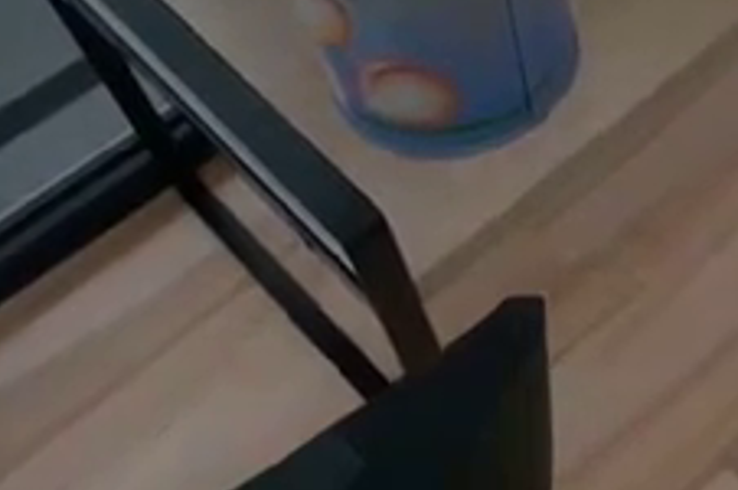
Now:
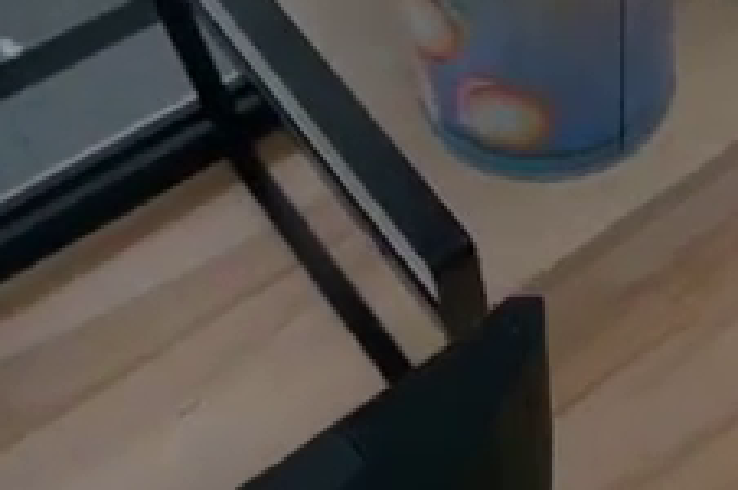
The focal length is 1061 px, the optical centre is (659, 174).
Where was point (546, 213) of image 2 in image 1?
[463, 187]
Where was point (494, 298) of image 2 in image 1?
[419, 272]
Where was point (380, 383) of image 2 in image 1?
[348, 386]
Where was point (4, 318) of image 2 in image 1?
out of view
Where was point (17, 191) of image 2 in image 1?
out of view
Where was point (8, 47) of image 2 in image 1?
out of view
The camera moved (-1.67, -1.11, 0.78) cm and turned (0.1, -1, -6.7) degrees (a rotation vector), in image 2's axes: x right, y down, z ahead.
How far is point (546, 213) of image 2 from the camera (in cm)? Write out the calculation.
Same point in image 1: (463, 187)
Lens distortion: small
Corrected for the turn = (463, 187) rotated by (-0.1, 1, 6.7) degrees = (482, 167)
Disparity in x = 482 - 546 = -64 px
Pixels from centre = 482 - 659 = -177 px
Depth = (focal length × move right - pixels from centre × move ahead) / disparity = (1061 × (-1.67) - (-177) × 0.78) / (-64) = (-1771.87 - (-138.06)) / (-64) = -1633.81 / (-64) = 25.5 cm
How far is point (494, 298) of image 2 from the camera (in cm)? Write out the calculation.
Same point in image 1: (419, 272)
Lens distortion: small
Corrected for the turn = (419, 272) rotated by (-0.1, 1, 6.7) degrees = (428, 246)
Disparity in x = 428 - 494 = -66 px
Pixels from centre = 428 - 659 = -231 px
Depth = (focal length × move right - pixels from centre × move ahead) / disparity = (1061 × (-1.67) - (-231) × 0.78) / (-66) = (-1771.87 - (-180.18)) / (-66) = -1591.69 / (-66) = 24.1 cm
